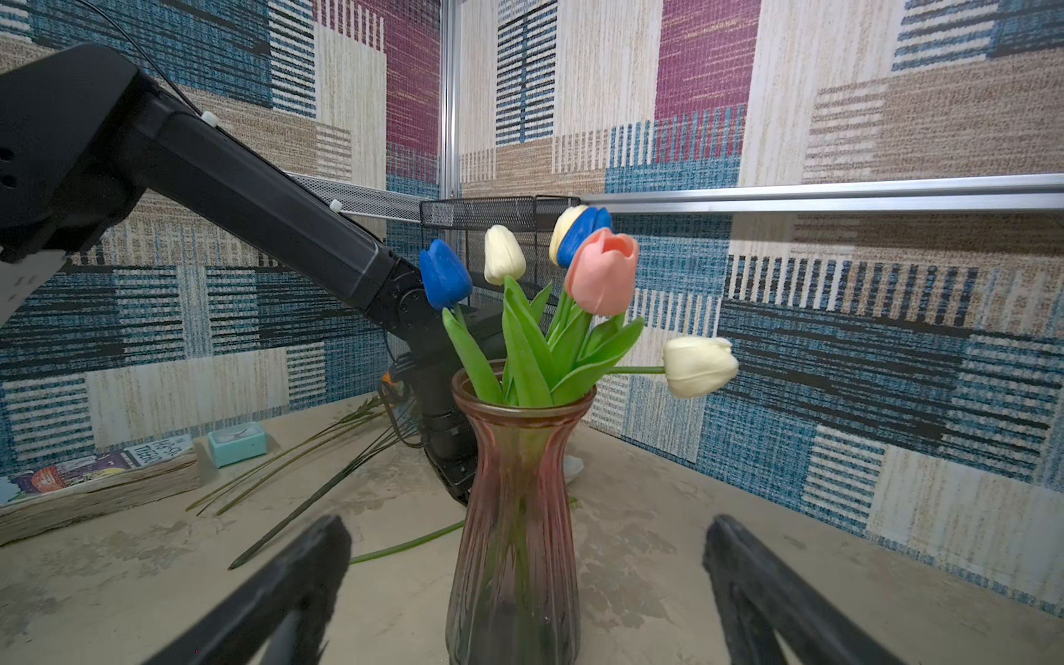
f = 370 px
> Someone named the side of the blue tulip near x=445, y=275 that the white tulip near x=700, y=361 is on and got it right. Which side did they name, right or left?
right
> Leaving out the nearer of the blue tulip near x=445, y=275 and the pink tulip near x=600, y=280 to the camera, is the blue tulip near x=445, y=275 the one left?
yes
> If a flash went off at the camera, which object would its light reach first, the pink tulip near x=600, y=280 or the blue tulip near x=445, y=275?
the pink tulip
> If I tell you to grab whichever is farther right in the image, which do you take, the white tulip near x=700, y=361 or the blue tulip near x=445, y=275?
the white tulip
